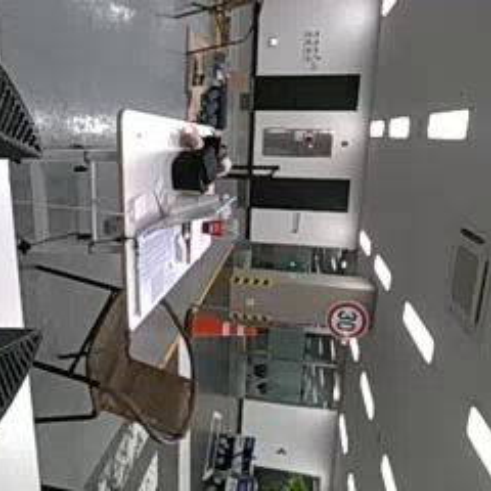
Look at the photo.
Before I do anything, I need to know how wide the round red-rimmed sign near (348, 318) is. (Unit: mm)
451 mm.
